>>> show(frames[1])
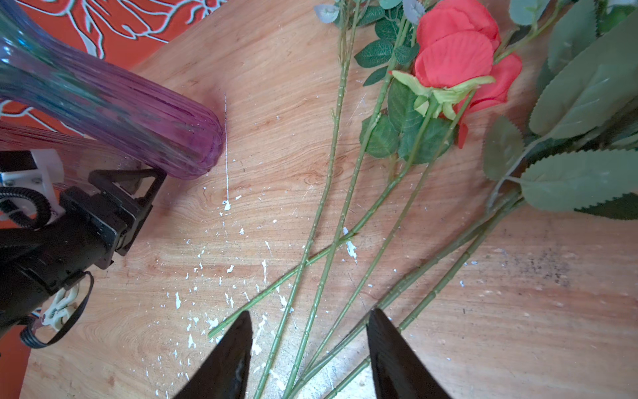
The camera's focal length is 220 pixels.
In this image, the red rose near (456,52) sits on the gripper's right.
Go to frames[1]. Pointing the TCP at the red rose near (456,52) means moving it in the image up.
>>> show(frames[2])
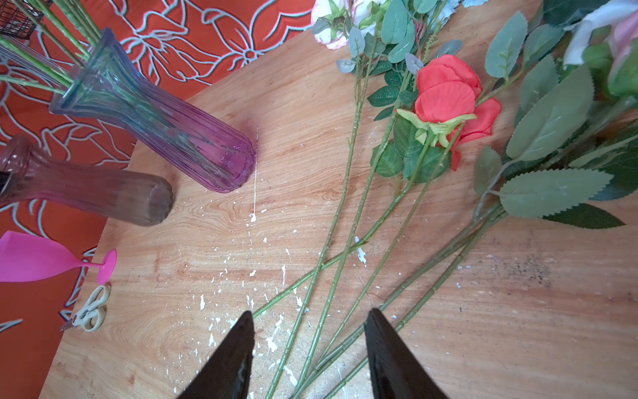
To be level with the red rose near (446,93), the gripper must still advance 0.163 m.
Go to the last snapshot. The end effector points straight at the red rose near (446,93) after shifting 0.129 m to the right and 0.071 m up.
